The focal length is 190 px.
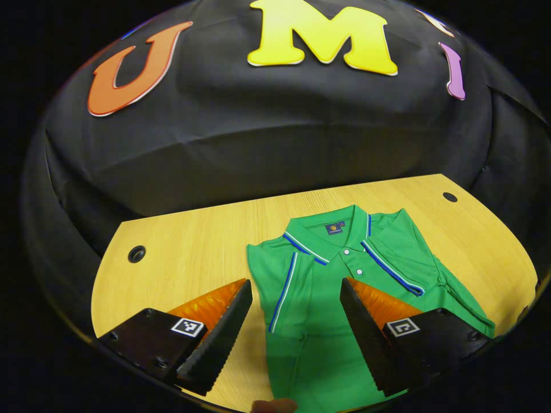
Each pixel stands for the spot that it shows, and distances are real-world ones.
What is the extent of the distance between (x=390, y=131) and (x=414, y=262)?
0.346 meters

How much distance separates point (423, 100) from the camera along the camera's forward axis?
27.1 cm

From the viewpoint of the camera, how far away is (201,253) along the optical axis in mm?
308

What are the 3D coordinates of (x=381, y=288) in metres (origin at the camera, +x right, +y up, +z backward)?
(0.143, -0.132, -0.200)

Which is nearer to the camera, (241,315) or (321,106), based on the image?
(241,315)

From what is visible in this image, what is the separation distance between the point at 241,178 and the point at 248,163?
43 millimetres

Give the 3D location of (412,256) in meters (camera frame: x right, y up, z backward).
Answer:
(0.219, -0.093, -0.225)

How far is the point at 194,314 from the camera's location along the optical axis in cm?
8.2

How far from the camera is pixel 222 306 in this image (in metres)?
0.097

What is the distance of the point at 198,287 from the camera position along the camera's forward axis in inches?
9.67

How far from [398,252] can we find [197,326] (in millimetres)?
296

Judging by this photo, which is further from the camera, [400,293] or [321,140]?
[321,140]

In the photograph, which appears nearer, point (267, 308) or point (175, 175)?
point (267, 308)

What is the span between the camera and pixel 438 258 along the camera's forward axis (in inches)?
8.01

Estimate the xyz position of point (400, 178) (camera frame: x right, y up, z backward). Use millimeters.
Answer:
(377, 100, -457)

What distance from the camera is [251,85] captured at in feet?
0.902

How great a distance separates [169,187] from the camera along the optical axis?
1.264ft

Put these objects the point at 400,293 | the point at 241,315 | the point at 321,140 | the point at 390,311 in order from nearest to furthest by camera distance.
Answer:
1. the point at 390,311
2. the point at 241,315
3. the point at 400,293
4. the point at 321,140

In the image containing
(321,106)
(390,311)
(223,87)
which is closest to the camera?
(390,311)

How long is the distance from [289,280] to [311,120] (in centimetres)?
33.7

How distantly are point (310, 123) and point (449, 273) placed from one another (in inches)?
16.34

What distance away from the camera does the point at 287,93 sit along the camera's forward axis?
0.959 feet

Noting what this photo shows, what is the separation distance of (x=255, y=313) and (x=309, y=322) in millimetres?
71
